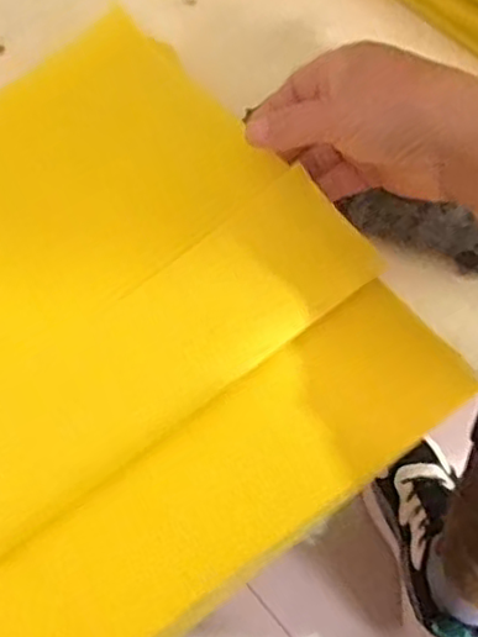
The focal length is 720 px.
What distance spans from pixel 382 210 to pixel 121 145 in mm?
158

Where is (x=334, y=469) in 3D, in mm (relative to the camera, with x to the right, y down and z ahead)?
(45, 75, 362)

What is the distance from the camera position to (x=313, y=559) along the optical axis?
2.544 feet

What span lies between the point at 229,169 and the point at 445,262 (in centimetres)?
14.0

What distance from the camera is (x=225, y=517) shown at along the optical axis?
0.349 metres

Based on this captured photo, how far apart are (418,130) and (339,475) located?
16.5cm

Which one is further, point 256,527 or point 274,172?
point 274,172

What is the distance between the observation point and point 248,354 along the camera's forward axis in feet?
1.240

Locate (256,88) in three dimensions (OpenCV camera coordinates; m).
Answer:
(0.009, -0.154, 0.506)

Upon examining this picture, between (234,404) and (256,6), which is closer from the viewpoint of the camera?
(234,404)

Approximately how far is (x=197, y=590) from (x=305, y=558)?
18.42 inches

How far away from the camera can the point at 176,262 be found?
0.397 meters

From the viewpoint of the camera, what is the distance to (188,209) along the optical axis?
16.01 inches

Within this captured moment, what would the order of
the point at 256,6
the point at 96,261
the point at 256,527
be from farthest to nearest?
the point at 256,6
the point at 96,261
the point at 256,527

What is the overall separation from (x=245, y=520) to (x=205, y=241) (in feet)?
0.494

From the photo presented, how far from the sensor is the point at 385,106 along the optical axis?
35.2 cm

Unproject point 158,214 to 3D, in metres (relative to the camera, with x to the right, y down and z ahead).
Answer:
(-0.046, -0.058, 0.407)

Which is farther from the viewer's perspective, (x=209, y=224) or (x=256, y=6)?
(x=256, y=6)

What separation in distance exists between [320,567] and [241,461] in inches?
18.26

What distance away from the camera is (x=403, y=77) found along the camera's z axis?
355 mm

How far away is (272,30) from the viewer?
20.49 inches

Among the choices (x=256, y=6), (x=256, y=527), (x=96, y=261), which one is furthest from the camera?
(x=256, y=6)

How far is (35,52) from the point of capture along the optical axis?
1.655ft
